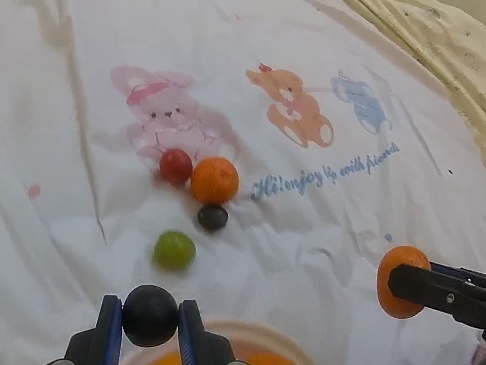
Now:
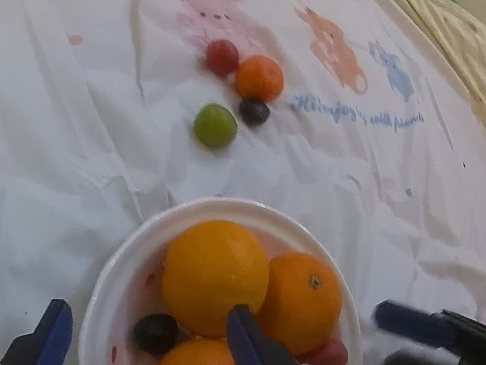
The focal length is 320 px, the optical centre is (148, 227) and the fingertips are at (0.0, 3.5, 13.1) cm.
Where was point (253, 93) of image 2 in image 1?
[209, 200]
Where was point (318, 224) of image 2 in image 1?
[288, 313]
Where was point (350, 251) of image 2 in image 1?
[325, 328]
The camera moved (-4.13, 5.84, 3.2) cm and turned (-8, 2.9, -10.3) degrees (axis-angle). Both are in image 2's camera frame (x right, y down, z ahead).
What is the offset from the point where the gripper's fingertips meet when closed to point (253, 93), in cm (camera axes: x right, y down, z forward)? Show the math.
Same point in image 1: (209, 200)
Lens distortion: too large to triangulate
Estimated depth: about 24.0 cm
Right of the camera: about 8.8 cm
Down from the camera: about -11.2 cm
From the fingertips = (right, down, depth) - fingertips = (8.8, -11.2, 24.0) - (0.0, 3.5, 13.1) = (8.8, -14.7, 10.9) cm
Between the fingers? no
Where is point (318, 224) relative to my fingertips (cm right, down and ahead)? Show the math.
Same point in image 1: (288, 313)
Lens distortion: too large to triangulate
Estimated depth: about 23.4 cm
Right of the camera: about 13.7 cm
Down from the camera: about -0.2 cm
From the fingertips = (right, down, depth) - fingertips = (13.7, -0.2, 23.4) - (0.0, 3.5, 13.1) = (13.7, -3.7, 10.3) cm
Between the fingers? no
